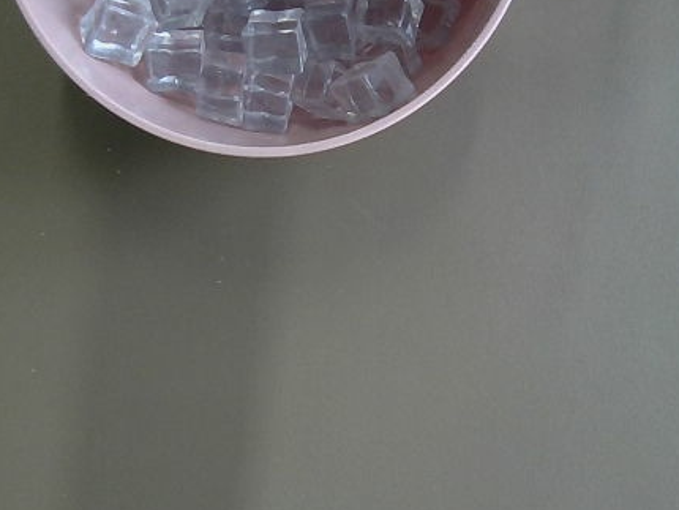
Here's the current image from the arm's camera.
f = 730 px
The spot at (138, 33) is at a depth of 29.6 cm.
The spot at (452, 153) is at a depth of 35.8 cm.
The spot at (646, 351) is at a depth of 36.0 cm.
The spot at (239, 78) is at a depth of 30.9 cm.
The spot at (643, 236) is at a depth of 35.7 cm.
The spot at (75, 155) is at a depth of 36.4 cm.
